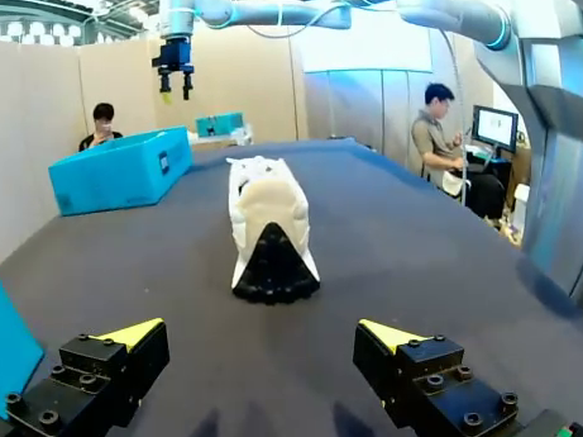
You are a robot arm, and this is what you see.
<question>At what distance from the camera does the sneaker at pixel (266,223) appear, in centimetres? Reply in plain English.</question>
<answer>The sneaker at pixel (266,223) has a depth from the camera of 23.8cm.</answer>
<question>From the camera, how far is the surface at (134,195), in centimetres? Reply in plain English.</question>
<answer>Along the camera's viewing axis, the surface at (134,195) is 51.6cm out.</answer>
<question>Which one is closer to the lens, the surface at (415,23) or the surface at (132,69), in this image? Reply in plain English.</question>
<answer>Looking at the surface at (415,23) and the surface at (132,69), the camera sits closer to the surface at (415,23).</answer>
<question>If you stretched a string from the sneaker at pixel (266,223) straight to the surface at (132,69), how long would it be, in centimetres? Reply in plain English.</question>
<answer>Between the sneaker at pixel (266,223) and the surface at (132,69), the distance is 294.8cm.</answer>
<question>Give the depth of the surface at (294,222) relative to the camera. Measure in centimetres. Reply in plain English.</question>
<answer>In camera coordinates, the surface at (294,222) has a depth of 24.7cm.</answer>
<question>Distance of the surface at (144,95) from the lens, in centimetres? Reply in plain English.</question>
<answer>The estimated depth of the surface at (144,95) from the camera is 234.4cm.</answer>
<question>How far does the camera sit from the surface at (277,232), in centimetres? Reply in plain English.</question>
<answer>The distance from the camera to the surface at (277,232) is 23.5cm.</answer>
